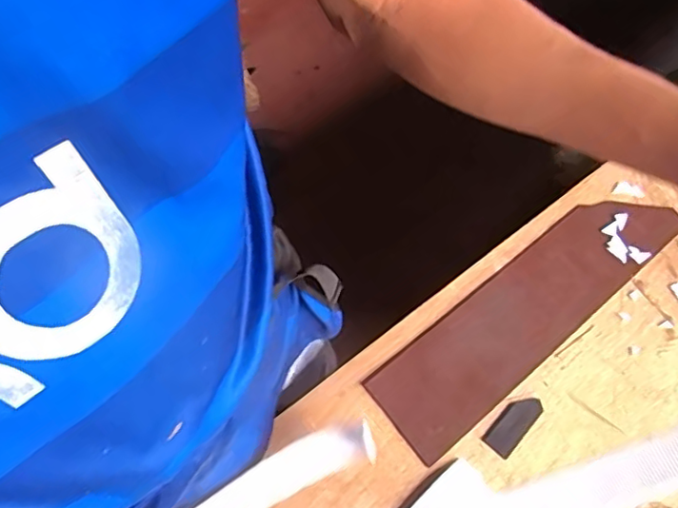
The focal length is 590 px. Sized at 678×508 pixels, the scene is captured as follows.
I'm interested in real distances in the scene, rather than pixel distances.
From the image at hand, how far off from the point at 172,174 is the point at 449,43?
0.197 meters

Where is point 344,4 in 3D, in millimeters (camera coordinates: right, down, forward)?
(4, -156, 367)

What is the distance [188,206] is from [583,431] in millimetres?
448

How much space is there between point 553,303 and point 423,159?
1.216m

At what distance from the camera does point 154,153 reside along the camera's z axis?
0.842 ft

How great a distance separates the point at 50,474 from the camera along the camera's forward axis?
29.8cm

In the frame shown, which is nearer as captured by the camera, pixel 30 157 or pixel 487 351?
pixel 30 157

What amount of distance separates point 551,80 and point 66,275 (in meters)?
0.285

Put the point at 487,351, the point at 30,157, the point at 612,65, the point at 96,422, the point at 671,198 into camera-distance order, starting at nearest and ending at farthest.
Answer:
the point at 30,157
the point at 96,422
the point at 612,65
the point at 487,351
the point at 671,198

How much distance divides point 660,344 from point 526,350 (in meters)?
0.146

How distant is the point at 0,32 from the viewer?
18.7 cm

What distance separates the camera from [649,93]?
1.050 feet

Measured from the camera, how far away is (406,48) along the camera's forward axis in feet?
1.221

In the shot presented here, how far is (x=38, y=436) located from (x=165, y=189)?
0.126 metres

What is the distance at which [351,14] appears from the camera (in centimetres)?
37.3

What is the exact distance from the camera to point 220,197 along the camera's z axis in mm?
299

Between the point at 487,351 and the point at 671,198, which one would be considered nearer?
the point at 487,351

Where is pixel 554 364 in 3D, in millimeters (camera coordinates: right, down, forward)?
(219, 112, 590)

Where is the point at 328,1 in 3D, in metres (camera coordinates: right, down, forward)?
(-0.006, -0.160, 0.374)

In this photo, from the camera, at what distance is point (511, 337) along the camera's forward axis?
603 millimetres

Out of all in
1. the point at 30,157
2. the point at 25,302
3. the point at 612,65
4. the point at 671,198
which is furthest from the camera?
the point at 671,198

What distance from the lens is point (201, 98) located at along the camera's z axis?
10.12 inches

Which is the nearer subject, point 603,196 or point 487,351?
point 487,351
